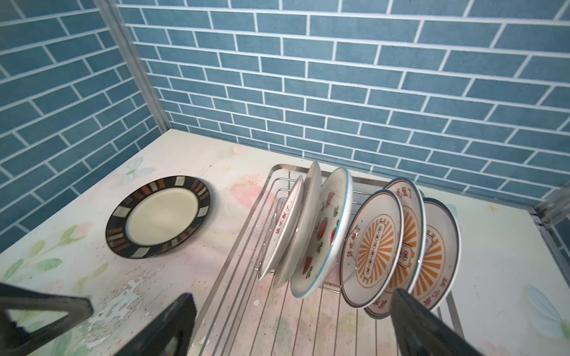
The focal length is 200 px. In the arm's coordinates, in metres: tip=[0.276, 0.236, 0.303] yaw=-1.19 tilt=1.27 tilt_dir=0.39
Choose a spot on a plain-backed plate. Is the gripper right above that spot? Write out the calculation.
Plain-backed plate: pixel (308, 216)
Spot straight below the gripper: below the picture
Offset right in the picture ≈ 0.023 m
Offset up in the picture ≈ 0.123 m
Picture right, in the arm's axes = (cos(yaw), sin(yaw)) = (cos(-1.19), sin(-1.19)) = (0.372, -0.928)
Picture up, in the arm's axes = (-sin(yaw), cos(yaw)) = (0.928, 0.372)
Move = offset right × picture right + offset up × picture up = 0.023 × (0.372, -0.928) + 0.123 × (0.928, 0.372) = (0.123, 0.024) m
Target = tip + move = (0.276, 0.236) + (0.123, 0.024) = (0.399, 0.260) m
Distance to move = √(0.123² + 0.024²) = 0.125 m
Lined up (within 0.02 m)? 0.125 ≥ 0.02, so no
